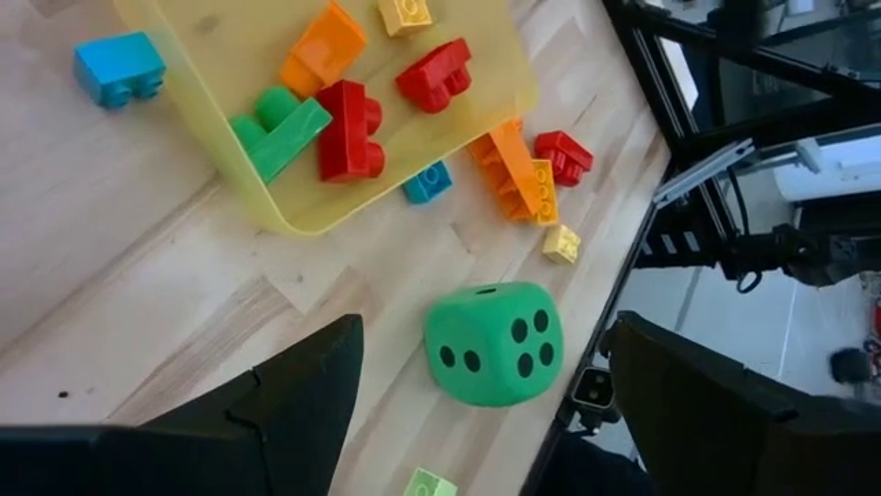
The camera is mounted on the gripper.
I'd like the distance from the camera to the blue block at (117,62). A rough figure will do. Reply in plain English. That's 21 centimeters.
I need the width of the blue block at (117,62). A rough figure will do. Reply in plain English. The blue block at (117,62): about 4 centimeters.
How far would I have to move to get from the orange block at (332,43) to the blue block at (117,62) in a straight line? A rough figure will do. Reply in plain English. The distance is about 11 centimeters.
